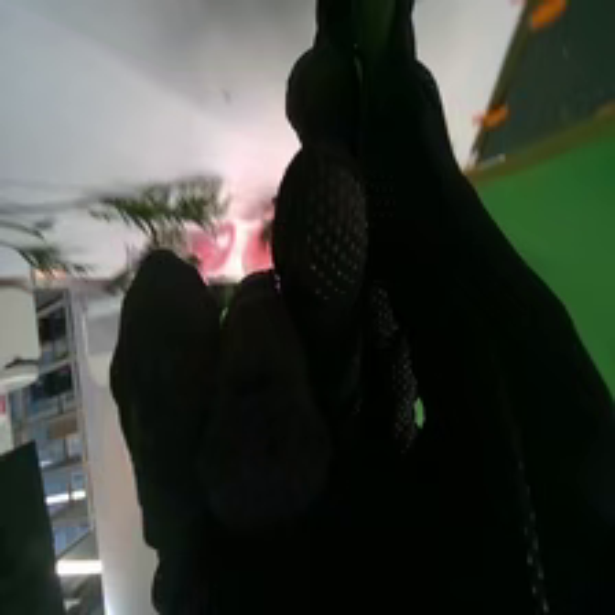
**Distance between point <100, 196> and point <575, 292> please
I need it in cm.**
56.0

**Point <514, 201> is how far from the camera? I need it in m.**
0.448

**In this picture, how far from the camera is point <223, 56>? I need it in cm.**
10.9

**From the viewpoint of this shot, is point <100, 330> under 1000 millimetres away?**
No

